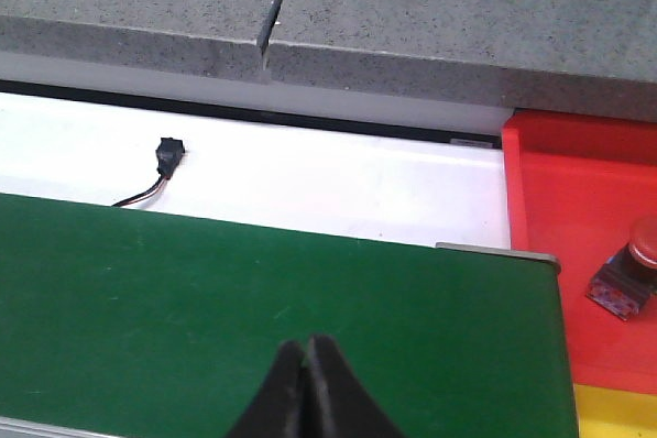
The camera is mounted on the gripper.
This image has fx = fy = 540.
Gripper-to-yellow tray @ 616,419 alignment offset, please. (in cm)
19.8cm to the right, then 16.4cm down

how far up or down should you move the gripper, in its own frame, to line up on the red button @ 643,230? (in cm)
5.2cm down

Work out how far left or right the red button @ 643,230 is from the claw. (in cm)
21.7cm to the right

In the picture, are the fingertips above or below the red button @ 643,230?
below

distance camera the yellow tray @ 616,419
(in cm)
35.1cm

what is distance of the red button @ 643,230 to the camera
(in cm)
35.6cm

